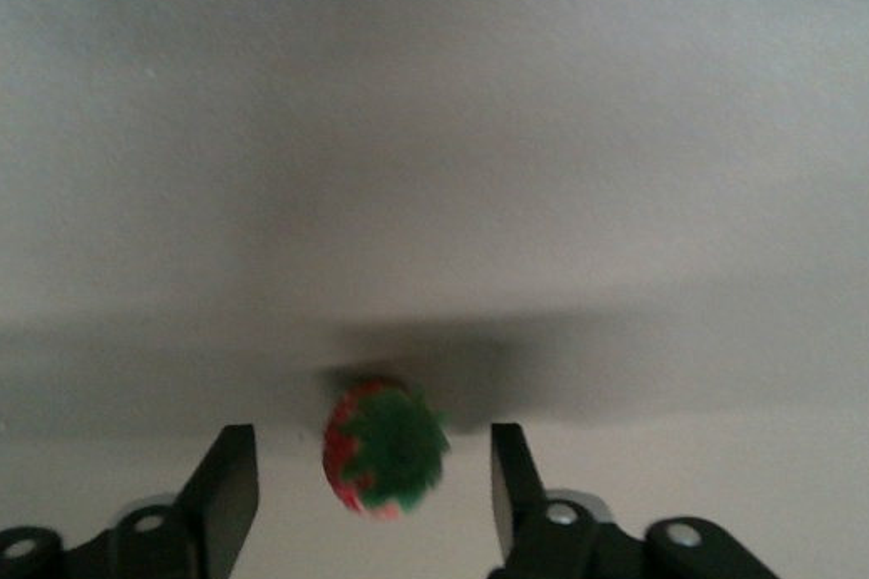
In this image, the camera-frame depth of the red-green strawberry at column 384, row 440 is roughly 15 centimeters.
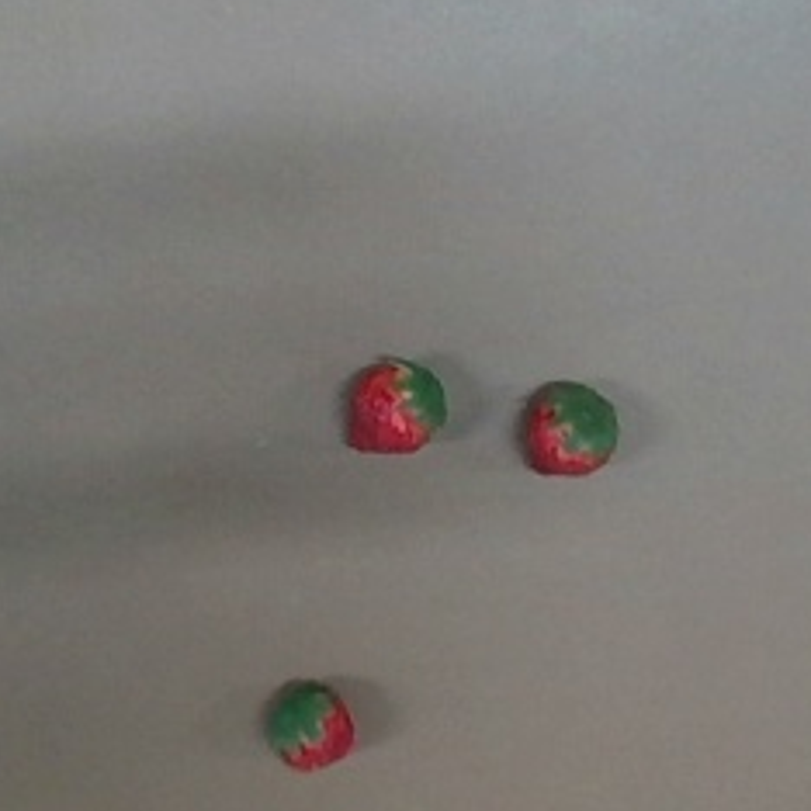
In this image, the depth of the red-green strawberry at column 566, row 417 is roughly 47 centimeters.
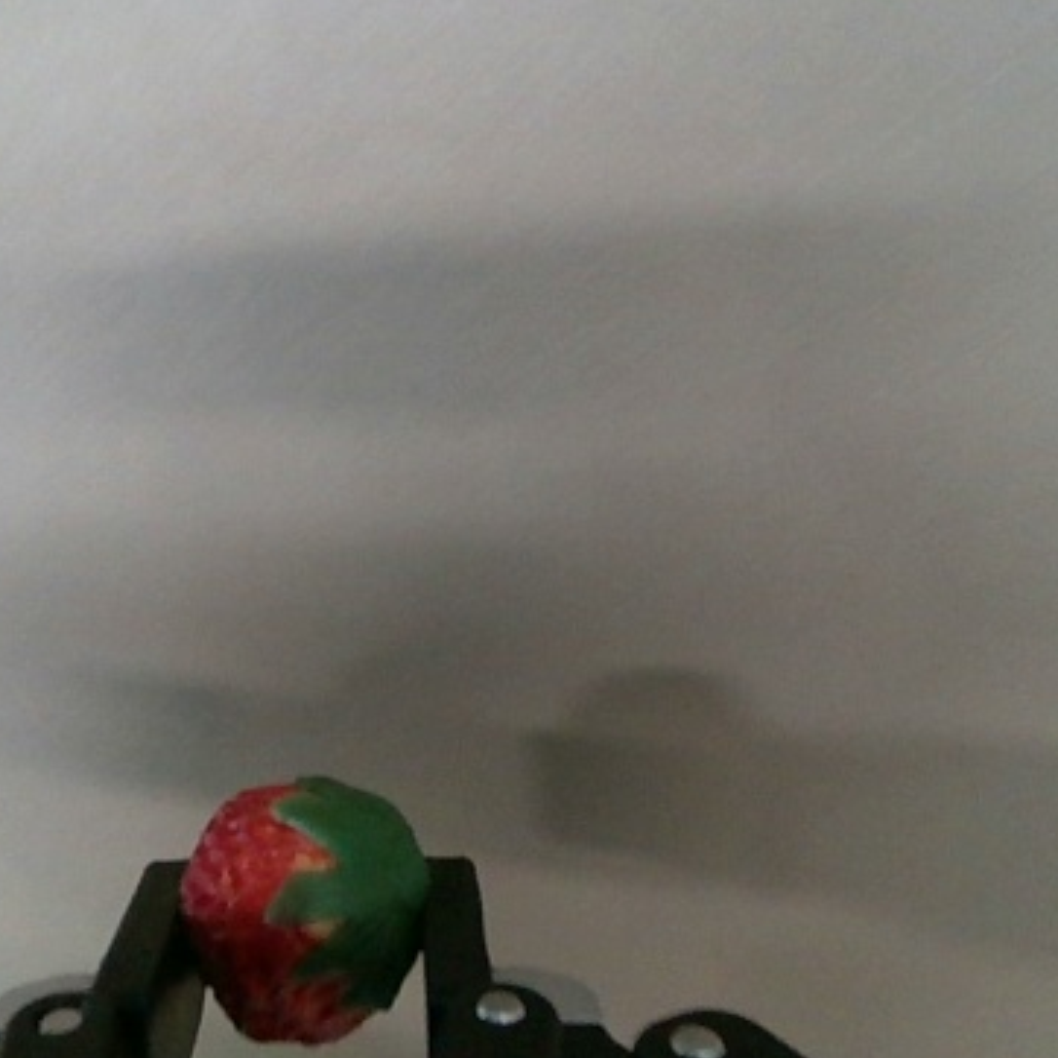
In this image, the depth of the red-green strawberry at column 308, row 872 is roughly 14 centimeters.
